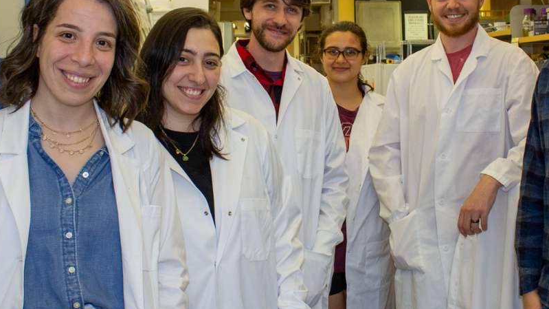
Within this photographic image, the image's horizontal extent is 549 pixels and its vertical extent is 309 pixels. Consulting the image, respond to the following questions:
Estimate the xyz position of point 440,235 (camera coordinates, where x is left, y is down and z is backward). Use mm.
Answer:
(-586, 284, -1871)

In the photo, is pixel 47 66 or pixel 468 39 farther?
pixel 468 39

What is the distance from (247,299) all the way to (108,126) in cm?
56

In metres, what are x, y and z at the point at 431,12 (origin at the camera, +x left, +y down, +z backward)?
(-0.61, -0.55, -2.01)

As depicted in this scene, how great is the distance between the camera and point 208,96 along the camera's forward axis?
57.5 inches

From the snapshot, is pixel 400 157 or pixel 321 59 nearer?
pixel 400 157

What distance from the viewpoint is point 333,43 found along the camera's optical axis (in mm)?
2315

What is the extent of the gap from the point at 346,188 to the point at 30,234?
117cm

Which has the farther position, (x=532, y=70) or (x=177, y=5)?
(x=177, y=5)

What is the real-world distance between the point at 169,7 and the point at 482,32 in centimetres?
234

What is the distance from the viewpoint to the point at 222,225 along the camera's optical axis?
1401 millimetres

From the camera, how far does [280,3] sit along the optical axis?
1916 mm

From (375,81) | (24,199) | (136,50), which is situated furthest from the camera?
(375,81)

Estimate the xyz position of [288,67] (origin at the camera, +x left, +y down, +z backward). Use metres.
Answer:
(-0.06, -0.33, -1.98)

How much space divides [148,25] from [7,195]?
2.52 metres

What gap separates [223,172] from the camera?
146cm

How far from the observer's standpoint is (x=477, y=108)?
185 centimetres

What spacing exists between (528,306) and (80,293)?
43.8 inches

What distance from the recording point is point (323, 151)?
198 centimetres

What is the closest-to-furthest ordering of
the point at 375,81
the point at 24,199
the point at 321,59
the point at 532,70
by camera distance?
the point at 24,199 < the point at 532,70 < the point at 321,59 < the point at 375,81

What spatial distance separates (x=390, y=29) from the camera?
6.68 meters

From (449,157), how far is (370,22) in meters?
5.09

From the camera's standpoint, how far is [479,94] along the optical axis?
72.8 inches
